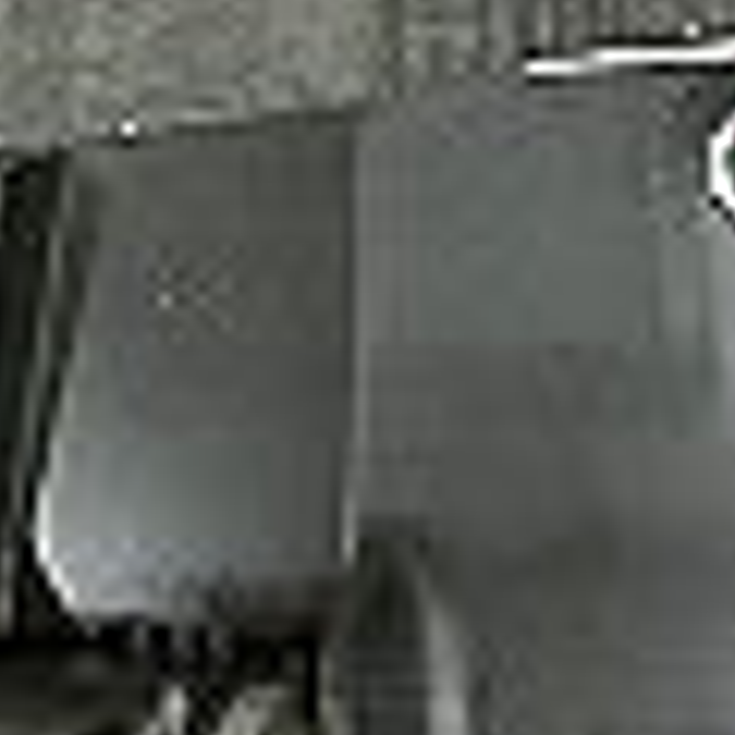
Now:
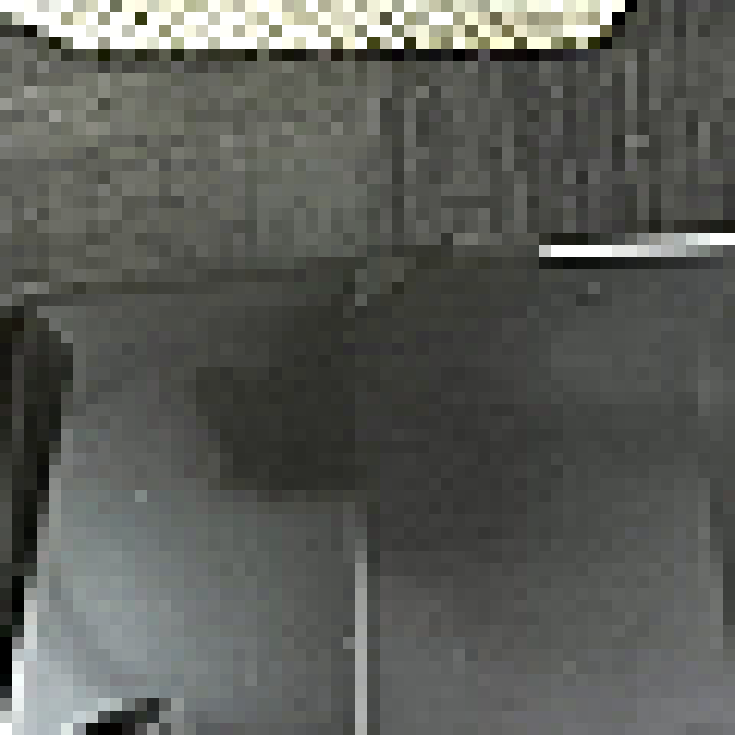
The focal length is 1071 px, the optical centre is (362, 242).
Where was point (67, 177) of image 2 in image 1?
[93, 5]
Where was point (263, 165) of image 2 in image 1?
out of view
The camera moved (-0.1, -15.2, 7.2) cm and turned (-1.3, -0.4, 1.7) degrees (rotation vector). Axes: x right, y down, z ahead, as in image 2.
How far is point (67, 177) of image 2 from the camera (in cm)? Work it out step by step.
Same point in image 1: (93, 5)
Lens distortion: small
Without the rotation = (93, 5) rotated by (1.3, 0.4, -1.7) degrees = (92, -12)
Disparity in y = -12 − 177 = -189 px
Pixels from centre = -12 − 242 = -254 px
Depth = (focal length × move down − pixels from centre × move ahead) / disparity = (1071 × (-15.2) − (-254) × 7.2) / (-189) = (-16279.2 − (-1828.8)) / (-189) = -14450.4 / (-189) = 76.5 cm
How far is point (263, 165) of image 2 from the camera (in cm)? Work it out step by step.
Same point in image 1: out of view, so can't triangulate
Depth ≈ 71.3 cm
